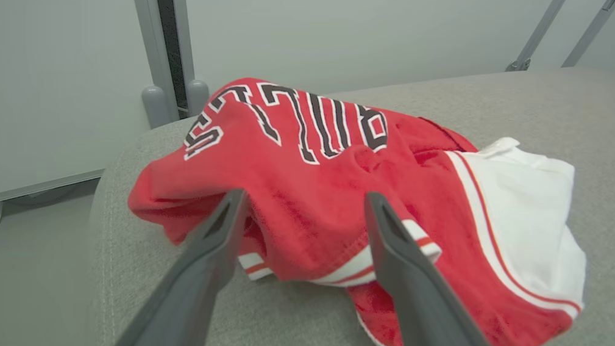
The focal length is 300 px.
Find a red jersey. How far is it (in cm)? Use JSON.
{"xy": [334, 168], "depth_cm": 15.6}
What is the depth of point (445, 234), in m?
0.170
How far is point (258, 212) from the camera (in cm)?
12.0
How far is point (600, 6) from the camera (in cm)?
78.7
